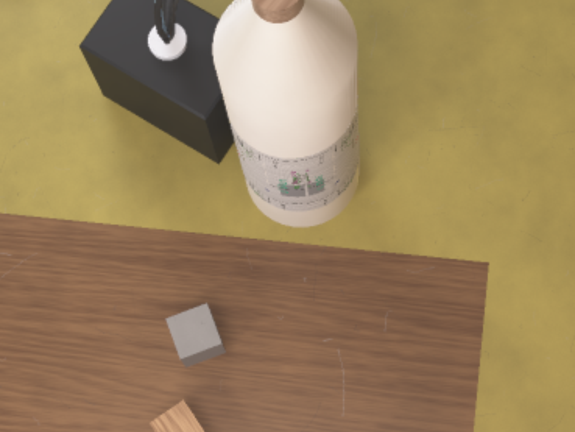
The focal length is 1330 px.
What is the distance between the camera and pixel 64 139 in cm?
105.5

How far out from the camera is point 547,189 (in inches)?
40.17

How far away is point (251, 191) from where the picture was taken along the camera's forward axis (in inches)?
39.41

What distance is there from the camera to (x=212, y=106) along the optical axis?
37.48 inches

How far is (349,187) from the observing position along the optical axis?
3.269 ft

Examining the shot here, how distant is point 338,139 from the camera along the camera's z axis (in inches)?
34.58

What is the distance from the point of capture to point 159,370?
99.5 centimetres

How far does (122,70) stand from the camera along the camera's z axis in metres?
0.965

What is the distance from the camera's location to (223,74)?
2.642 feet
